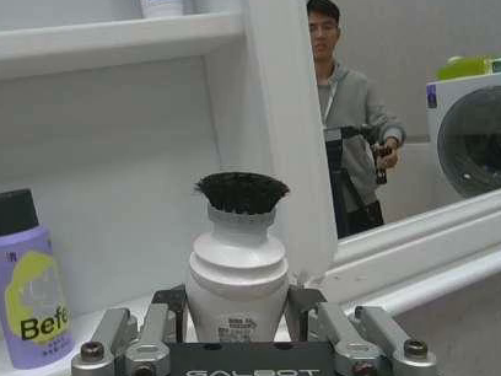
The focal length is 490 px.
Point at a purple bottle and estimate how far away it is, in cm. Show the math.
Position in the image: (27, 282)
Endpoints: (5, 194), (46, 364)
Span in pixels = sqrt((46 - 5)^2 + (364 - 194)^2) = 175 px
Actual span ≈ 12.1 cm
Depth = focal length * actual span / span in pixels = 490 * 12.1 / 175 = 33.9 cm
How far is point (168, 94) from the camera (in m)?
0.446
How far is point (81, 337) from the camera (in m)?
0.372
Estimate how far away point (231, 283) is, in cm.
18.1
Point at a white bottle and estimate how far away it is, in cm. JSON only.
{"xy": [237, 270], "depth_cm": 18.1}
